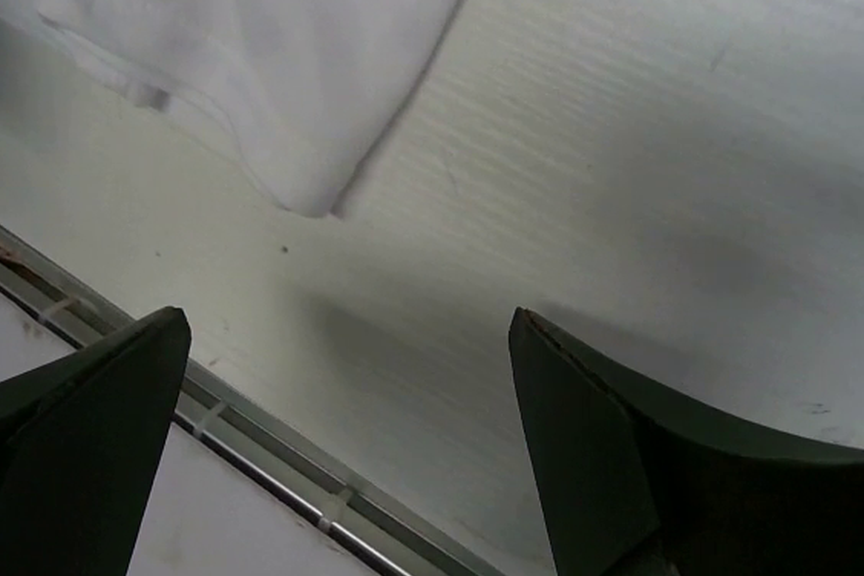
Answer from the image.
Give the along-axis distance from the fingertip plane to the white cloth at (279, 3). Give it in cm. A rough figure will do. 8 cm
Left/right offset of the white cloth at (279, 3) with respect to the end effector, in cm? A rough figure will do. 2 cm left
